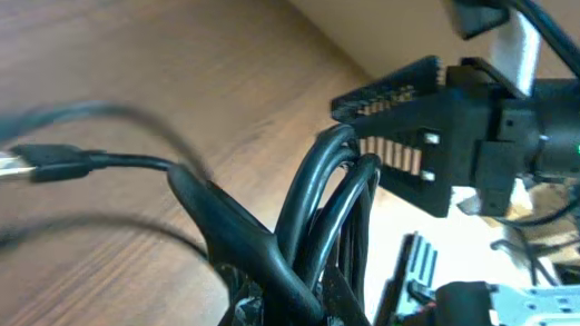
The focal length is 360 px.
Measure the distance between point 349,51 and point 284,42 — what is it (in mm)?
202

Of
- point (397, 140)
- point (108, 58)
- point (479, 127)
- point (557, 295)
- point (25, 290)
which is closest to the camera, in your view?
point (479, 127)

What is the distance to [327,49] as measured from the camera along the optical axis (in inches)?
33.87

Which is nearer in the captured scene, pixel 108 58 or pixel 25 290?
pixel 25 290

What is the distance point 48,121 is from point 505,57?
0.47 meters

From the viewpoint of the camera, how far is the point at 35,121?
1.390 feet

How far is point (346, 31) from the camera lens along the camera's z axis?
875mm

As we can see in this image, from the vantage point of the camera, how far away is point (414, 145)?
188 mm

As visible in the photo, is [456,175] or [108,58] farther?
[108,58]

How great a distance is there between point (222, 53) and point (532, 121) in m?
0.57

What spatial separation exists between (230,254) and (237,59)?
0.63 m

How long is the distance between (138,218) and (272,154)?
0.765ft

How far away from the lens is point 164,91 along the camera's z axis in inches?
21.40

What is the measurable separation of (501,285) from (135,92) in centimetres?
53.4

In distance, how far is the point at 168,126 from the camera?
51.6 centimetres

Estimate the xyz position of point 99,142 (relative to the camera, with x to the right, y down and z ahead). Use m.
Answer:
(-0.234, -0.025, 0.452)

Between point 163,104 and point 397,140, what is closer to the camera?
point 397,140

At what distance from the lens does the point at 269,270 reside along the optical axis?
76mm

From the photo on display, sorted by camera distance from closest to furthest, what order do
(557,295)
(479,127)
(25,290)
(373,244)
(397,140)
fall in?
1. (479,127)
2. (397,140)
3. (25,290)
4. (557,295)
5. (373,244)

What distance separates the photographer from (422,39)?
31.83 inches

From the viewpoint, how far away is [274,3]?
33.28 inches

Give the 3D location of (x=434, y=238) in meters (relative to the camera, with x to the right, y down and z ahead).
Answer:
(0.283, 0.148, 0.695)

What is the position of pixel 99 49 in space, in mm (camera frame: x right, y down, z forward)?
(-272, -163, 523)
